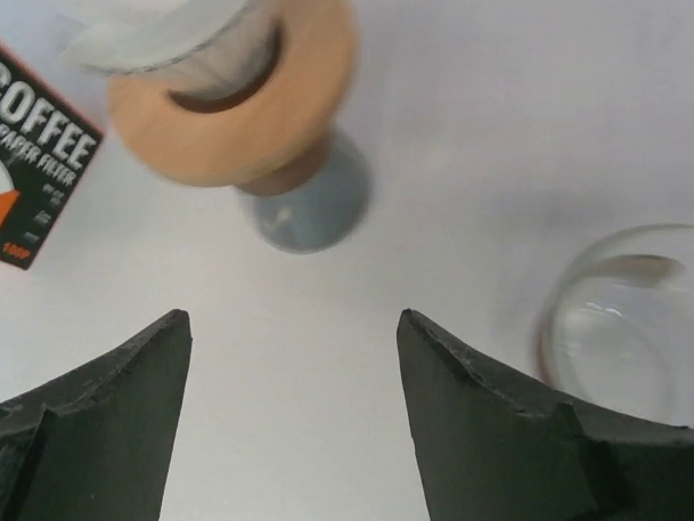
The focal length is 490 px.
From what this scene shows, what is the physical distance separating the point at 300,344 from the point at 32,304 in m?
0.227

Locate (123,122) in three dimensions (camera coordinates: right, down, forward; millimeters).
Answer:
(-102, -63, 215)

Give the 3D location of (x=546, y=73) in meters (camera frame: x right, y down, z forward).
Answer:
(0.132, -0.124, 0.339)

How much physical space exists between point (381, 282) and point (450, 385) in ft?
0.708

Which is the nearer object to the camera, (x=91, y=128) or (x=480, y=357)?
(x=480, y=357)

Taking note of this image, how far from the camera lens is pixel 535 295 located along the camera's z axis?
0.970 feet

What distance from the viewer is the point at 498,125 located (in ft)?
1.097

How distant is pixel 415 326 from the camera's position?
0.132 m

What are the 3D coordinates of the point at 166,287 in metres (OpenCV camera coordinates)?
(-0.131, 0.020, 0.347)

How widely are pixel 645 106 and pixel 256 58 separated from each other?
250mm

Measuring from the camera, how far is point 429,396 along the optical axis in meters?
0.117

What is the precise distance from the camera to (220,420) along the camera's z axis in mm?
309

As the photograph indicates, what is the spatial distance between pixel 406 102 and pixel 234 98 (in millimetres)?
180

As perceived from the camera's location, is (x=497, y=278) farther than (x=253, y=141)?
Yes

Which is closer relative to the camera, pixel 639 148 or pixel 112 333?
pixel 639 148

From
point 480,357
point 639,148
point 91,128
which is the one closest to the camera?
point 480,357

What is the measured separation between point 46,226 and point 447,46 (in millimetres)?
342

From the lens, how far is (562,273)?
0.297 metres

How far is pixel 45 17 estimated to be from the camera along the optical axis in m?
0.477

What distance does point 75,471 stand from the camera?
2.64 inches

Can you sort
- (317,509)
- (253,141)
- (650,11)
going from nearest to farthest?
(253,141) → (317,509) → (650,11)

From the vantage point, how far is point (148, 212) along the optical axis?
1.219 ft

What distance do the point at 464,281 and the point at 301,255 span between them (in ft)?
0.349
